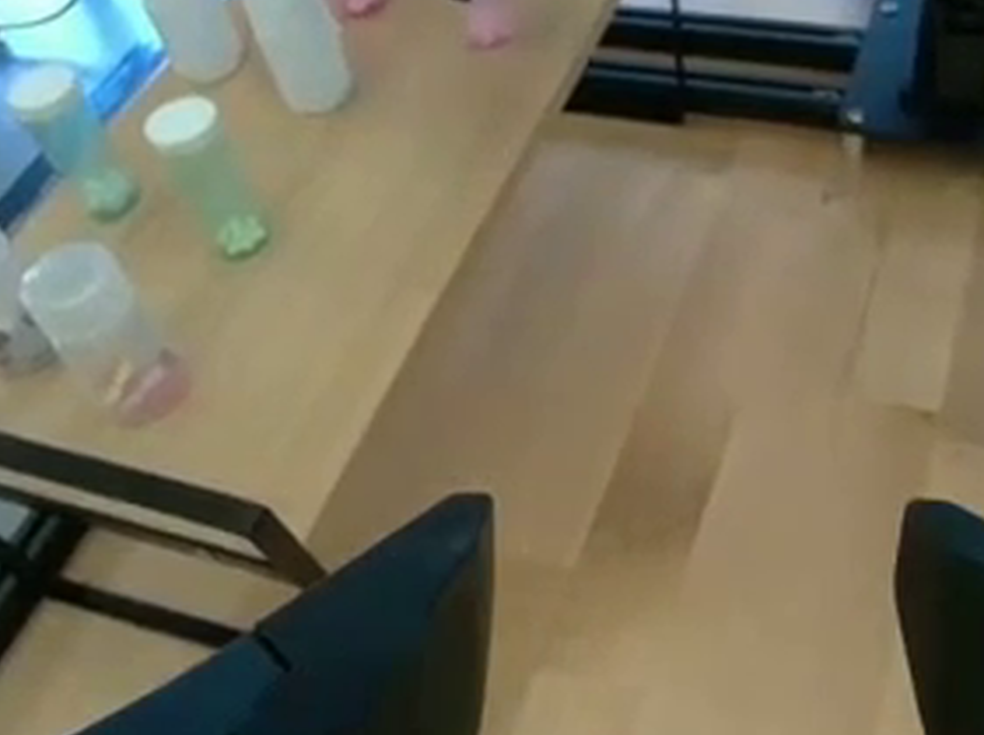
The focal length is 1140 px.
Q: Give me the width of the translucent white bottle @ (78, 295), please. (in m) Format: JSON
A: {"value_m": 0.030}
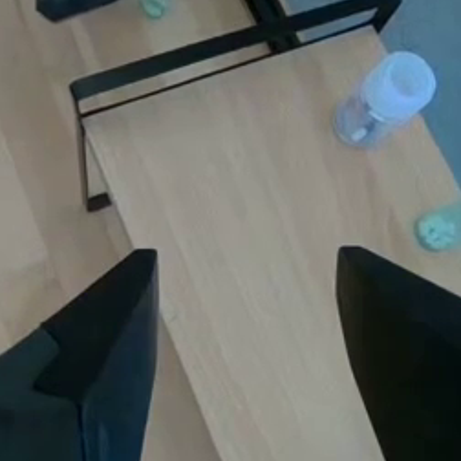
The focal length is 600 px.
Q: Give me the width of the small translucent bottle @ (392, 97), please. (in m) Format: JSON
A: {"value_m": 0.029}
